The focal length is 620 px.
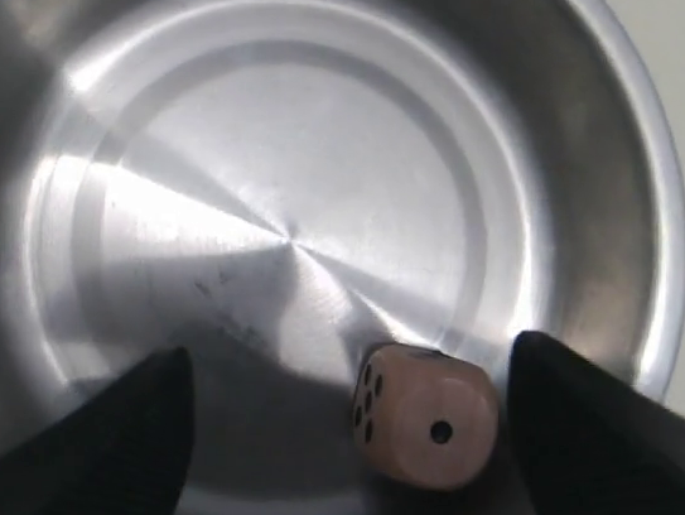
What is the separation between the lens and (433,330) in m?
0.183

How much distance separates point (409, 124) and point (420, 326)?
0.060 metres

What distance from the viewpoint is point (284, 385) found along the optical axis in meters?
0.176

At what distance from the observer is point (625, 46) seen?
0.151 m

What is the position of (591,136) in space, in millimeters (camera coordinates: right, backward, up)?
(64, -163, 31)

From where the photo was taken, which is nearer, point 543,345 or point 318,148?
point 543,345

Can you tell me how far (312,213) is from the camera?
0.179 m

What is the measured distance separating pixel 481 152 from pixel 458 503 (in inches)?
3.84

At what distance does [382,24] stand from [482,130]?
4.3 centimetres

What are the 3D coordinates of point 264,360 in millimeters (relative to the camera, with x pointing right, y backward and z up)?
(-22, -175, -29)

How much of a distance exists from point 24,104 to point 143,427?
96mm

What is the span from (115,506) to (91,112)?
0.383ft

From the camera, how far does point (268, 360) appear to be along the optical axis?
0.575 feet

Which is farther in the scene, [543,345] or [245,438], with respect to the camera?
[245,438]

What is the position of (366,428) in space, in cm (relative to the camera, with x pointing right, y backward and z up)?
(0.6, -15.6, -4.2)

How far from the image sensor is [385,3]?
0.580 ft

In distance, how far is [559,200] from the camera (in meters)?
0.178

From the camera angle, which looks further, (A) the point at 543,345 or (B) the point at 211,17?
(B) the point at 211,17

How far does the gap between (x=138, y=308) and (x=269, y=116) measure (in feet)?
0.215

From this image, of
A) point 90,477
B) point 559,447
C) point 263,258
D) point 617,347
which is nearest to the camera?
point 90,477

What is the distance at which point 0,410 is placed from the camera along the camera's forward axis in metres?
0.145

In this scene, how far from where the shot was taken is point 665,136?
150 mm

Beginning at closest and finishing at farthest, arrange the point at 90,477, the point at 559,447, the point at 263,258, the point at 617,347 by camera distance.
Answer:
the point at 90,477
the point at 559,447
the point at 617,347
the point at 263,258
